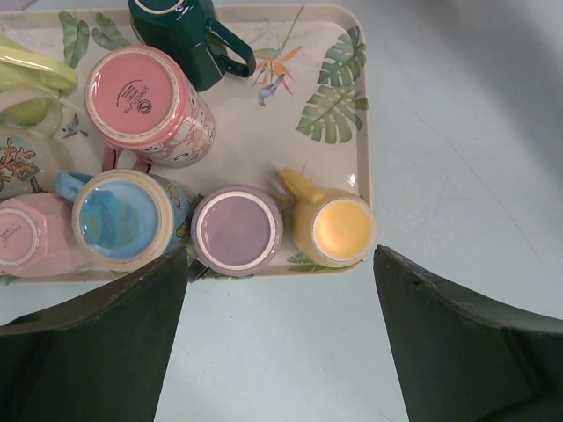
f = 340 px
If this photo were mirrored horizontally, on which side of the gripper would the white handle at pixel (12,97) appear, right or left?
Right

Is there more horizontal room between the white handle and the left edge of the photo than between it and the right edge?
No

